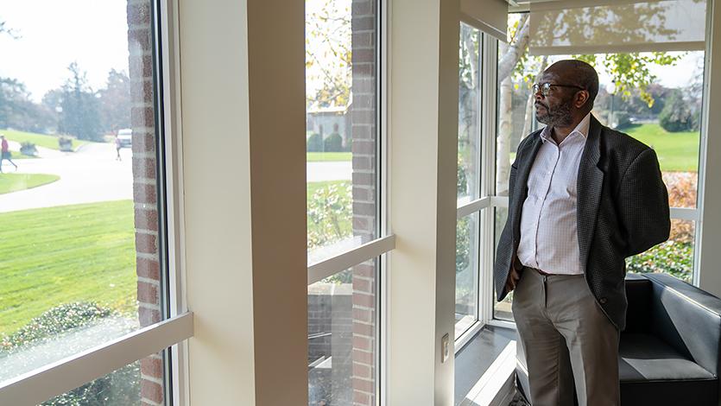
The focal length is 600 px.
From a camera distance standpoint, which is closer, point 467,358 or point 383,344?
point 383,344

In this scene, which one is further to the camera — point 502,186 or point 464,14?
point 502,186

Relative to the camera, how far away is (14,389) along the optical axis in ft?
3.91

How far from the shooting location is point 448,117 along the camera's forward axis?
113 inches

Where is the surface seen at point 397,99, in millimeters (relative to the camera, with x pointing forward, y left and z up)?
(2809, -174, 482)

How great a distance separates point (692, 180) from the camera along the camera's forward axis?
14.2ft

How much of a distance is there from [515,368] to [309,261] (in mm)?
2044

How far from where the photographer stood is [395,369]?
2961 millimetres

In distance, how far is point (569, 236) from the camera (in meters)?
2.56

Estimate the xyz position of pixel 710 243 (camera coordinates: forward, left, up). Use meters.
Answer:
(4.24, -2.47, -0.28)

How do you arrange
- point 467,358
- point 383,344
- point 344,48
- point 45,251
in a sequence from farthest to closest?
point 467,358, point 383,344, point 344,48, point 45,251

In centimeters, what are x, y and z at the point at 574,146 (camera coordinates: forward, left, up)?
(262, -93, 25)

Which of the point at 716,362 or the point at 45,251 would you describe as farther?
the point at 716,362

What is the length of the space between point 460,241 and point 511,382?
94cm

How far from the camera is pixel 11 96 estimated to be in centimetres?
123

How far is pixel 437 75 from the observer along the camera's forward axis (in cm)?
269

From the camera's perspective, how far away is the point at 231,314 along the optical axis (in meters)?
1.59

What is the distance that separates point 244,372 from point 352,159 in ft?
3.87

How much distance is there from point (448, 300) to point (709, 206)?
7.72 ft

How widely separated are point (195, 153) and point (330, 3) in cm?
104

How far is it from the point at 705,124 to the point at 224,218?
3864 millimetres

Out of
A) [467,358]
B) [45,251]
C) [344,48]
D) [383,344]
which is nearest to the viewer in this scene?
[45,251]

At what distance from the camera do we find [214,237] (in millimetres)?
1592
